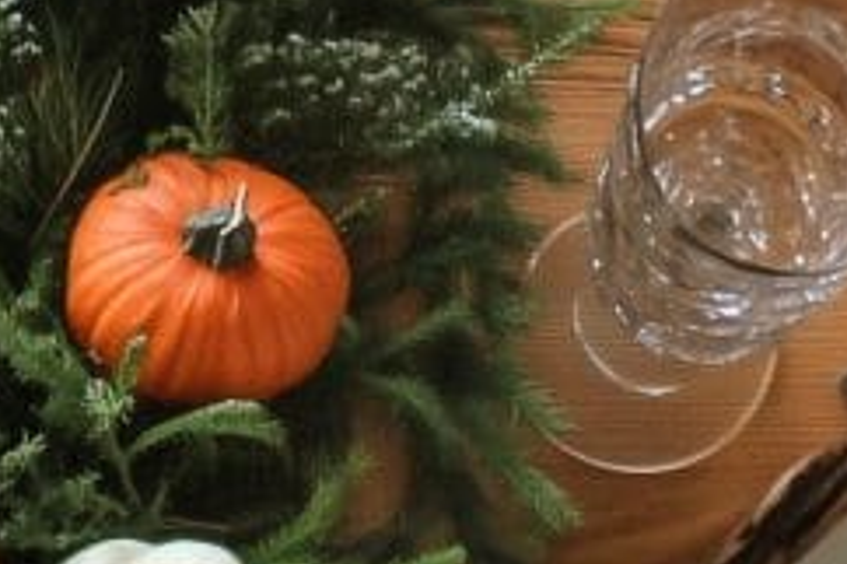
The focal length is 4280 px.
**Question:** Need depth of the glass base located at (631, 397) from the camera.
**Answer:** Roughly 1.28 m.

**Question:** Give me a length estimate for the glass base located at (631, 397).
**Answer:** Roughly 0.07 m.

